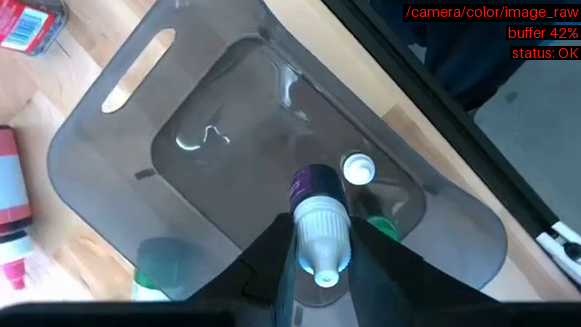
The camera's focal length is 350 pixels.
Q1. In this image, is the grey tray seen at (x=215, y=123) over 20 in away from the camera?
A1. nope

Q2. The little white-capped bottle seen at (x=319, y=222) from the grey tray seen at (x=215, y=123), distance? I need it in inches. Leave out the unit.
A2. 6.4

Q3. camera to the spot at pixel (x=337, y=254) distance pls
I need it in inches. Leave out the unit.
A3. 3.6

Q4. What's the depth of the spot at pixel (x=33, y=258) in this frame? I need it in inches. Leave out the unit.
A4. 10.5

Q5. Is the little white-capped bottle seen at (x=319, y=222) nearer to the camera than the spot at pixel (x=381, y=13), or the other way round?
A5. little white-capped bottle seen at (x=319, y=222)

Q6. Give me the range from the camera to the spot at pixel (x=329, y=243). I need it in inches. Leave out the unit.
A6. 3.7

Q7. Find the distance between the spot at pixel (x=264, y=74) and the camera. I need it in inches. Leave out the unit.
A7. 9.3

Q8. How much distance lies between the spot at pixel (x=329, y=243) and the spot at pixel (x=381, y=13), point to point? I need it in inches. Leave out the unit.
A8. 7.4

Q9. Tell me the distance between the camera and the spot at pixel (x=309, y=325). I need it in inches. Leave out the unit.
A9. 10.0

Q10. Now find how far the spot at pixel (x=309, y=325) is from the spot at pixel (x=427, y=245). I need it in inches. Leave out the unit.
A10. 4.1

